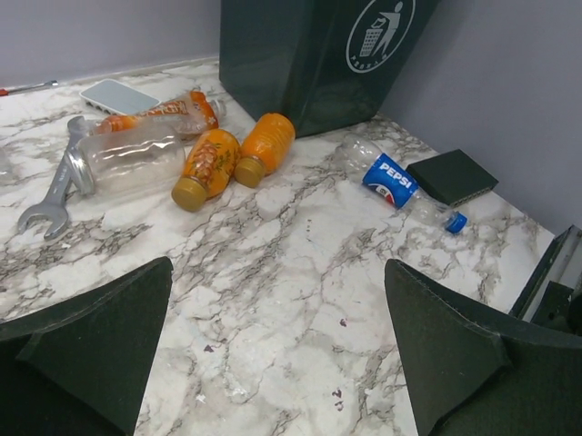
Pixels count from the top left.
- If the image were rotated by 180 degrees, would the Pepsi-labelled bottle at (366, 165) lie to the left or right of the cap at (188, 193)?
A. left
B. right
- A
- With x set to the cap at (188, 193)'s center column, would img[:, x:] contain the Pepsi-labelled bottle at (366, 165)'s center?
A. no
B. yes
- B
